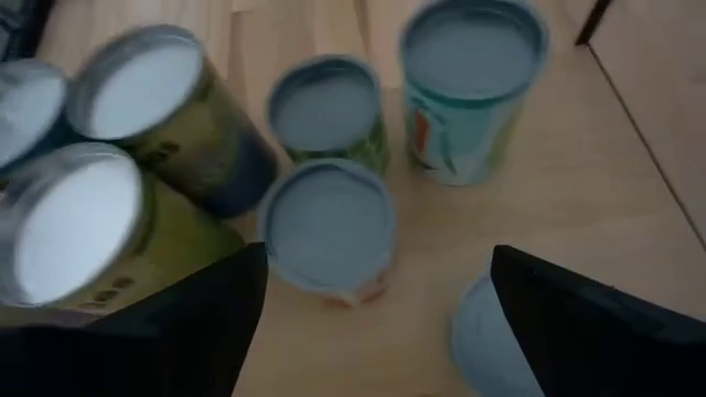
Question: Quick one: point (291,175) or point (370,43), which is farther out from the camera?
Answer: Point (370,43)

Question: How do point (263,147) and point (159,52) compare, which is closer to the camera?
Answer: Point (159,52)

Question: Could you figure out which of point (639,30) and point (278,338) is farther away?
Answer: Point (639,30)

